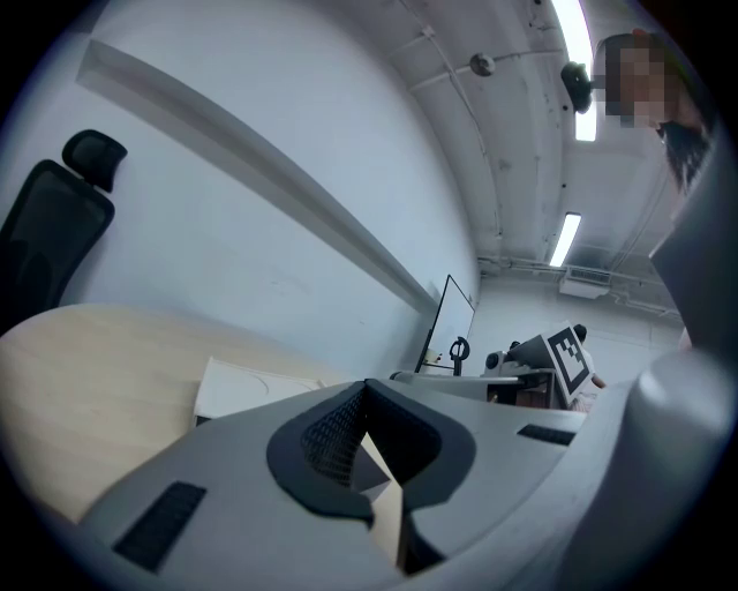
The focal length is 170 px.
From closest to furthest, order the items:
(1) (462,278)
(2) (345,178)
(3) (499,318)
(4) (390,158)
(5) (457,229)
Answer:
(2) (345,178) < (4) (390,158) < (5) (457,229) < (1) (462,278) < (3) (499,318)

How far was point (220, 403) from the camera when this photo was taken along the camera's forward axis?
6.38 inches

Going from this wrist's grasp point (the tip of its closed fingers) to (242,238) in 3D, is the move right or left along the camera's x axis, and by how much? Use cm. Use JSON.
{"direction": "left", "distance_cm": 54.4}

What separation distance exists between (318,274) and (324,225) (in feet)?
0.889

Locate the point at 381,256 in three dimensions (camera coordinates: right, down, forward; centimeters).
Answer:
(9.3, -25.4, 122.9)

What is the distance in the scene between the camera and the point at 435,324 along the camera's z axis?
4.754ft

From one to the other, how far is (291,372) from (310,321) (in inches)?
16.25

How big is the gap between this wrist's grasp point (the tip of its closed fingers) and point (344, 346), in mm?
1096

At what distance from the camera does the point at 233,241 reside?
0.610 meters

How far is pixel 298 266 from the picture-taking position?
33.24 inches

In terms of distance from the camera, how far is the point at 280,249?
2.513 ft

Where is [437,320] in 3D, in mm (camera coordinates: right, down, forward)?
(613, 248, 1463)

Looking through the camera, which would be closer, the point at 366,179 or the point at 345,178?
the point at 345,178

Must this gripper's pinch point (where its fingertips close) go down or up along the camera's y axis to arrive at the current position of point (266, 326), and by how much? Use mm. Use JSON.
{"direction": "down", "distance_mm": 111}

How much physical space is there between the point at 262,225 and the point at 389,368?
1.535 m

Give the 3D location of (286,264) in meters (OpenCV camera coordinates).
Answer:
(-0.398, -0.134, 0.800)

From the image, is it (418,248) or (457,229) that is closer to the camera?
(418,248)

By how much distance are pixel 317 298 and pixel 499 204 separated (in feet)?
9.527

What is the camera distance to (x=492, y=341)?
3.062 m

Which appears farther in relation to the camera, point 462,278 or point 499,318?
point 499,318

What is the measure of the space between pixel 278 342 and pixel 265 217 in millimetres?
601

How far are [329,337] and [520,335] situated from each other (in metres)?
3.786

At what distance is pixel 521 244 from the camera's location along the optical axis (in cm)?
250.2

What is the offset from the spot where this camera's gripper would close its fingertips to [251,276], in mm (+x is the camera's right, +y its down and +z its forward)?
(-524, -124, 581)

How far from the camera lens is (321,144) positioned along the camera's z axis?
0.650 metres

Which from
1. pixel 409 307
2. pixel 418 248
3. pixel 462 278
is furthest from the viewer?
pixel 462 278

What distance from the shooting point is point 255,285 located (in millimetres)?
708
